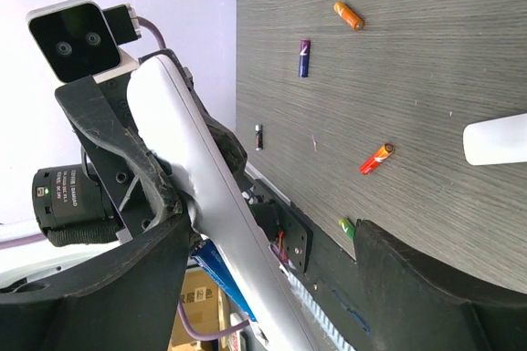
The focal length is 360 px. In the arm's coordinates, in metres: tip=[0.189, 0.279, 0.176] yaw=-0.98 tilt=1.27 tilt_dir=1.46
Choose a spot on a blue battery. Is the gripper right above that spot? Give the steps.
Blue battery: at (218, 275)
Going straight down, the gripper lands at: (524, 190)
Error right in the picture ≈ -0.002 m
Error up in the picture ≈ -0.021 m
Picture right, in the arm's axes = (cos(yaw), sin(yaw)) = (cos(-0.98), sin(-0.98)) = (0.557, -0.830)
Picture up, in the arm's axes = (-sin(yaw), cos(yaw)) = (0.830, 0.557)
Move = error right × picture right + error up × picture up = -0.002 × (0.557, -0.830) + (-0.021) × (0.830, 0.557) = (-0.019, -0.010) m
New position = tip + move = (0.189, 0.279) + (-0.019, -0.010) = (0.170, 0.269) m
Distance to move = √((-0.019)² + (-0.010)²) = 0.021 m
Lined up (within 0.02 m)? 0.021 ≥ 0.02, so no
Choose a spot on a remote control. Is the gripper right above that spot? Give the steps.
Remote control: at (213, 206)
Going straight down, the gripper lands at: (524, 190)
Error right in the picture ≈ 0.005 m, after correcting for the viewing angle (in raw pixels, the point is left of the landing spot)
Error up in the picture ≈ 0.011 m, after correcting for the viewing angle (in raw pixels, the point is below the landing spot)
Picture right, in the arm's axes = (cos(yaw), sin(yaw)) = (cos(-0.98), sin(-0.98)) = (0.557, -0.830)
Picture up, in the arm's axes = (-sin(yaw), cos(yaw)) = (0.830, 0.557)
Move = error right × picture right + error up × picture up = 0.005 × (0.557, -0.830) + 0.011 × (0.830, 0.557) = (0.012, 0.002) m
New position = tip + move = (0.189, 0.279) + (0.012, 0.002) = (0.201, 0.281) m
Distance to move = √(0.012² + 0.002²) = 0.012 m
Lined up (within 0.02 m)? 0.012 < 0.02, so yes
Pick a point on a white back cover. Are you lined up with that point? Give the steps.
White back cover: at (515, 138)
Going straight down, the gripper lands at: (524, 190)
Error right in the picture ≈ -0.005 m
Error up in the picture ≈ 0.031 m
Picture right, in the arm's axes = (cos(yaw), sin(yaw)) = (cos(-0.98), sin(-0.98)) = (0.557, -0.830)
Picture up, in the arm's axes = (-sin(yaw), cos(yaw)) = (0.830, 0.557)
Move = error right × picture right + error up × picture up = -0.005 × (0.557, -0.830) + 0.031 × (0.830, 0.557) = (0.023, 0.021) m
New position = tip + move = (0.189, 0.279) + (0.023, 0.021) = (0.212, 0.300) m
Distance to move = √(0.023² + 0.021²) = 0.031 m
Lined up (within 0.02 m)? 0.031 ≥ 0.02, so no
